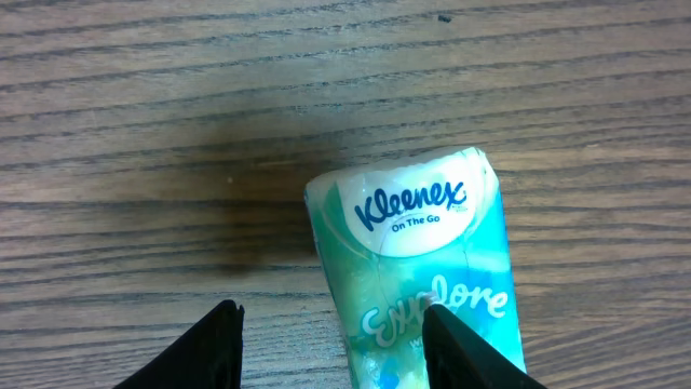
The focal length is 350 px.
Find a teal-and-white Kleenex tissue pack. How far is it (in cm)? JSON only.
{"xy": [406, 214], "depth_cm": 8.8}
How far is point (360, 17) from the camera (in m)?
0.111
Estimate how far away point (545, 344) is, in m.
0.137
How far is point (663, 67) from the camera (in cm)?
12.9
